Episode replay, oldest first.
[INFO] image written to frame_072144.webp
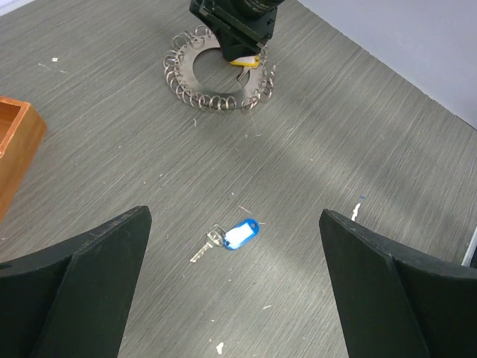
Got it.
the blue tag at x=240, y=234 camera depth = 34.6cm
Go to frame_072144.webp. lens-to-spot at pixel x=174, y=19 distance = 46.2cm
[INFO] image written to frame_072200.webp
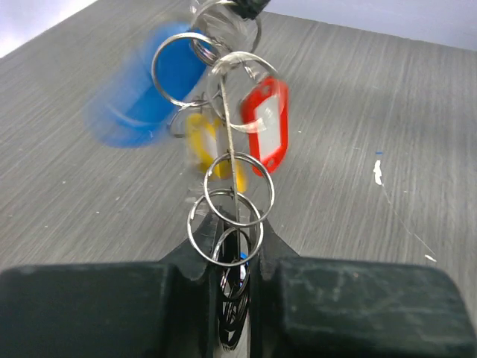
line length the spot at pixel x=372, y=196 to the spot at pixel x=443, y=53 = 29.3cm
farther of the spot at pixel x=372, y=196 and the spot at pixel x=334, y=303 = The spot at pixel x=372, y=196
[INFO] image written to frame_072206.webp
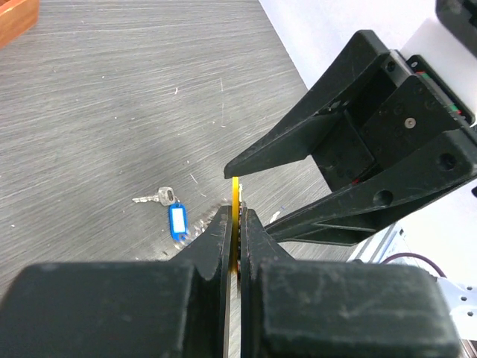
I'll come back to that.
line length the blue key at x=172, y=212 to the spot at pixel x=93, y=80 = 19.5cm
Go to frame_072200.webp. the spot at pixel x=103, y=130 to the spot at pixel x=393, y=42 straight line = 42.7cm
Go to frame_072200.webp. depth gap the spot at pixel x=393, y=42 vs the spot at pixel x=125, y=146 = 11.0cm
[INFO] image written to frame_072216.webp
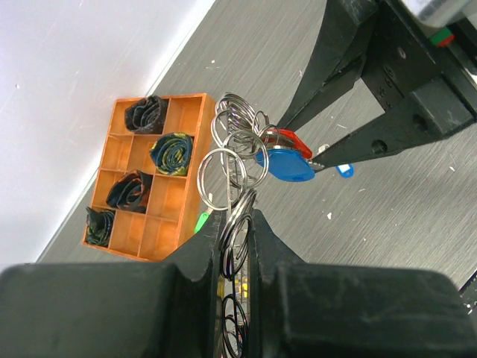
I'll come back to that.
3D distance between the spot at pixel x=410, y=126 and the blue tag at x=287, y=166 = 5.8cm
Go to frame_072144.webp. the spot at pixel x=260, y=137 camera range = 40.7cm
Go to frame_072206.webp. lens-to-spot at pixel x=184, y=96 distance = 44.2cm
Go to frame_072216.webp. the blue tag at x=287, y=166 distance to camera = 14.9cm
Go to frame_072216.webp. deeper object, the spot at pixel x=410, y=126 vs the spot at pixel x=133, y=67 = The spot at pixel x=133, y=67
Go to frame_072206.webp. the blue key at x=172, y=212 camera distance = 36.8cm
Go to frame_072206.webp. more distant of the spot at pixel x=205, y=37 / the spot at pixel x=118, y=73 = The spot at pixel x=205, y=37
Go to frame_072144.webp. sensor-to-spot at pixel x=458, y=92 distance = 52.5cm
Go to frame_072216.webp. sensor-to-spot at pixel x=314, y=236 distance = 48.3cm
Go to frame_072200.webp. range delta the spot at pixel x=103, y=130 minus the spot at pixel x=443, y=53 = -7.5cm
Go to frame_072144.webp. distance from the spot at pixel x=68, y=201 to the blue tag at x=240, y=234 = 19.9cm
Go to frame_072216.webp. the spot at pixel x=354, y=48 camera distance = 14.1cm
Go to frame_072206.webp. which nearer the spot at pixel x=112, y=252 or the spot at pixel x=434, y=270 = The spot at pixel x=112, y=252
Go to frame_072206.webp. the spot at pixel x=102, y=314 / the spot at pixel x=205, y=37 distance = 54.9cm
